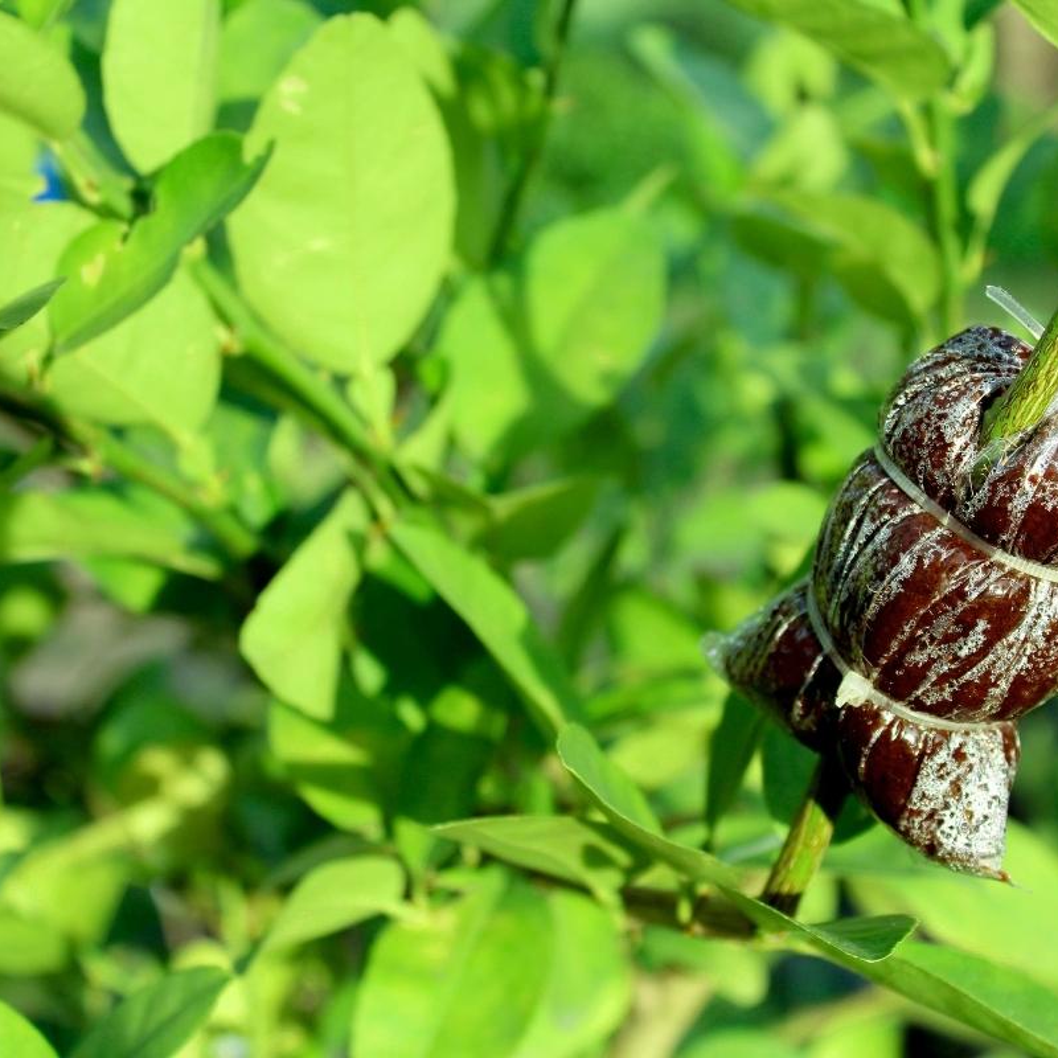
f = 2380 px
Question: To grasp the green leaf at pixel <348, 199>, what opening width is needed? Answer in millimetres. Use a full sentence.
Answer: The green leaf at pixel <348, 199> measures 41 millimetres across.

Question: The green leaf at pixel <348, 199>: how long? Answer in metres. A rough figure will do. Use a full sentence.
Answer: A ruler laid along the green leaf at pixel <348, 199> would read about 0.07 metres.

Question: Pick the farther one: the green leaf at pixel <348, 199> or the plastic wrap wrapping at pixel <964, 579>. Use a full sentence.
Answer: From the camera's viewpoint, the farther of the green leaf at pixel <348, 199> and the plastic wrap wrapping at pixel <964, 579> is the green leaf.

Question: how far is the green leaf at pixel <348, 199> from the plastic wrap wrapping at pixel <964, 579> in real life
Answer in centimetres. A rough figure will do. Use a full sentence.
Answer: A string stretched from the plastic wrap wrapping at pixel <964, 579> to the green leaf at pixel <348, 199> would measure 16 centimetres.

